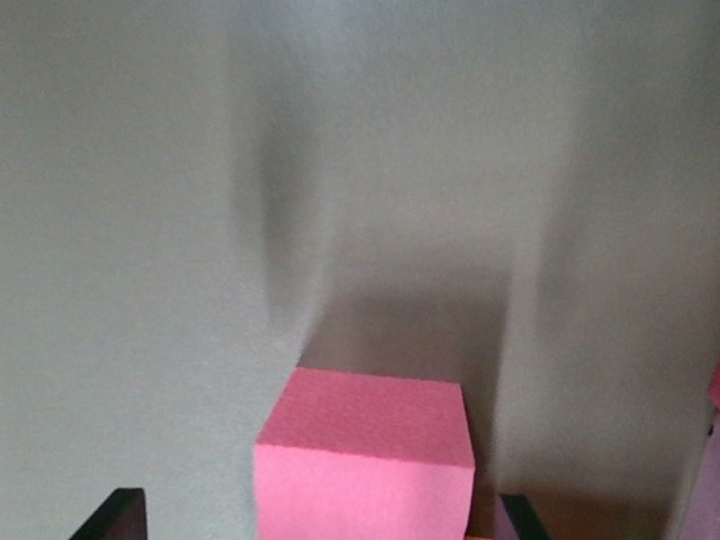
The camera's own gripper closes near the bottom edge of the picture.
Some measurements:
- the red block near column 361, row 517 side relative to gripper (left/right): right
